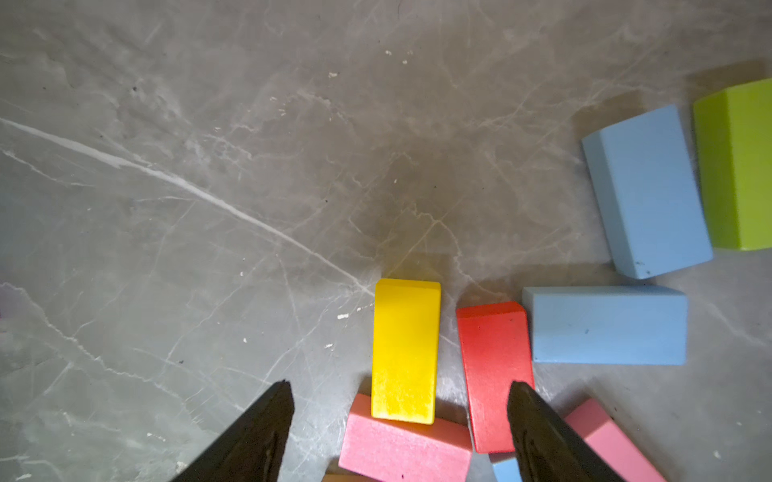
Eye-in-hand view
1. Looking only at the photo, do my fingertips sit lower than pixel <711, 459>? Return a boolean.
false
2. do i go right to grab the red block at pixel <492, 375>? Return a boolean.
true
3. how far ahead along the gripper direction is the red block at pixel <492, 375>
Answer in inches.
0.9 inches
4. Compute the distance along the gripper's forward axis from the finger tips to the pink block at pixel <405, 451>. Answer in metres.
0.014 metres
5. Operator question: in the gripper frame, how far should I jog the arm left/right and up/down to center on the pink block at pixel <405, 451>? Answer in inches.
0.2 inches right / 2.3 inches down
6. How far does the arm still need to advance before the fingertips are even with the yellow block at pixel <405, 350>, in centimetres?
3.3 centimetres
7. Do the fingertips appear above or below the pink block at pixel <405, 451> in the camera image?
above
